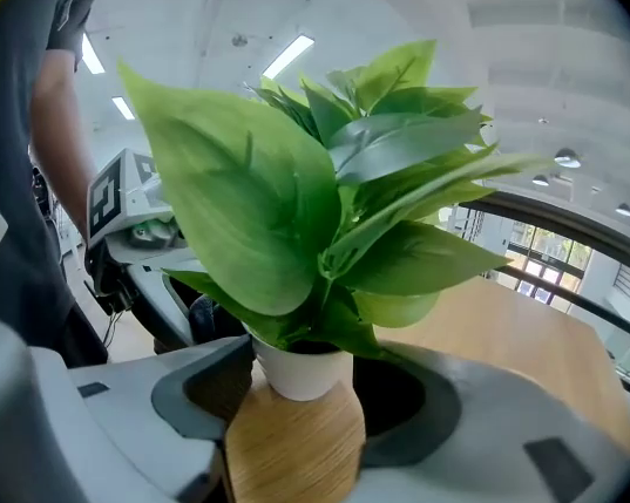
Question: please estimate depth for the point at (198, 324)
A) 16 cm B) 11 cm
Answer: B

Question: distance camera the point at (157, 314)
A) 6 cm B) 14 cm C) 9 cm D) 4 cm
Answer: C

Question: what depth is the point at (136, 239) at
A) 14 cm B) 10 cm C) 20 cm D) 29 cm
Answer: B

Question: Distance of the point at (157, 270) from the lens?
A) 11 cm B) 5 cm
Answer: A

